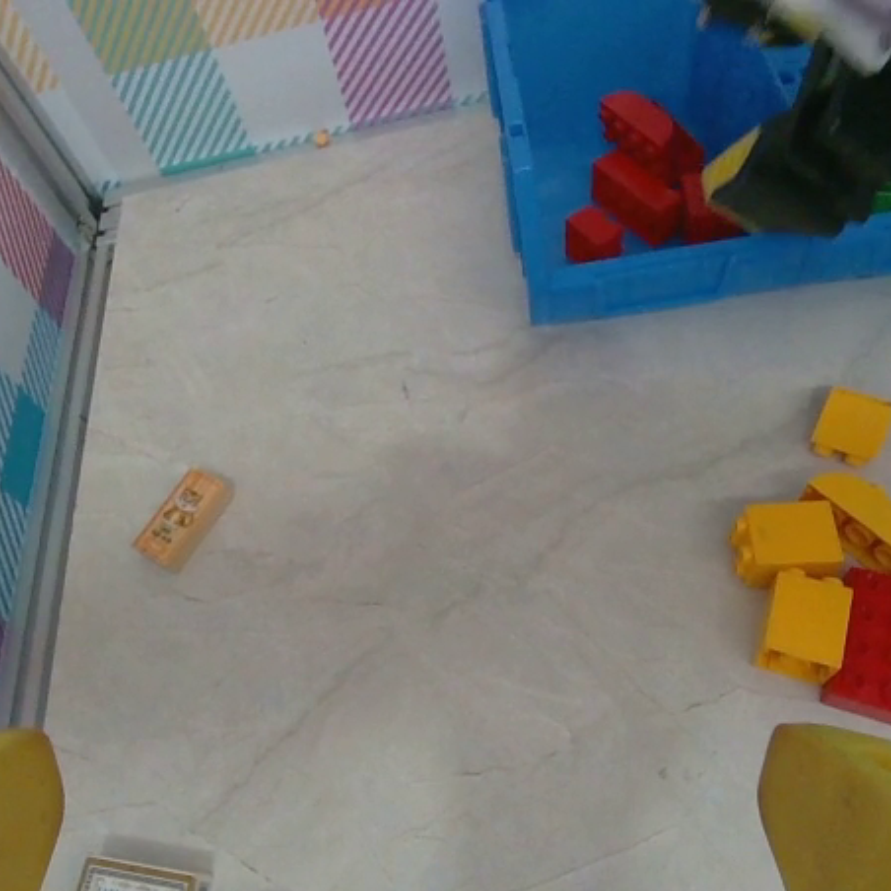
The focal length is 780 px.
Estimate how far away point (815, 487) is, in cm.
37.5
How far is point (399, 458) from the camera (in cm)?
46.6
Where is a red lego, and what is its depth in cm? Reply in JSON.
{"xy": [874, 685], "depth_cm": 33.5}
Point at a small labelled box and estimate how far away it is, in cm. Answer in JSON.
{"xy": [200, 497], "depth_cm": 46.4}
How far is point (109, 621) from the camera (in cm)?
45.1
